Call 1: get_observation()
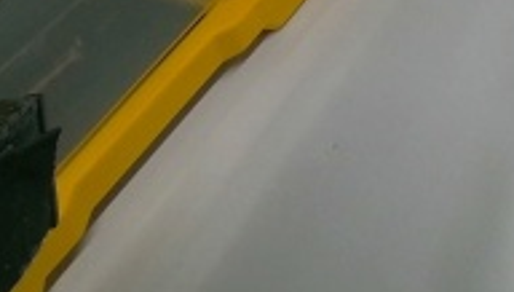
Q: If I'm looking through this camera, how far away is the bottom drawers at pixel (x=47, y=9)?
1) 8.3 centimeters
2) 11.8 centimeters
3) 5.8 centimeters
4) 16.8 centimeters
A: 4
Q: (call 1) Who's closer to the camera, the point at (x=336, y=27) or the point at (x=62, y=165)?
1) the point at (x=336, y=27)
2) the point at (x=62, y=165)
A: 2
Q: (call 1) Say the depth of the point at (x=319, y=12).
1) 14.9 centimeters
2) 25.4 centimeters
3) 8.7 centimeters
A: 2
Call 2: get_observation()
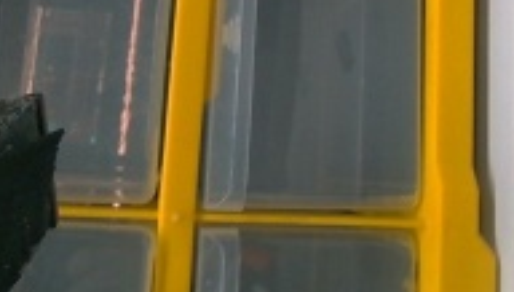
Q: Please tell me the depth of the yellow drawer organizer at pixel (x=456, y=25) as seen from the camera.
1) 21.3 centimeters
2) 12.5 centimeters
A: 1
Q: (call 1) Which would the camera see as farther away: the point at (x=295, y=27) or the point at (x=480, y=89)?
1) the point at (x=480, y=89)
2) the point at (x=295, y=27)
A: 2
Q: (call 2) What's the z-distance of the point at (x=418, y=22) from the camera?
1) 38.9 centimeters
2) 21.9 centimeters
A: 2
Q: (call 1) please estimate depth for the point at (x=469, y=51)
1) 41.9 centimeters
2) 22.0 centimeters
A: 2
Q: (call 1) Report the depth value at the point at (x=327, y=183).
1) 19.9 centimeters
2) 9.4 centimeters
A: 1
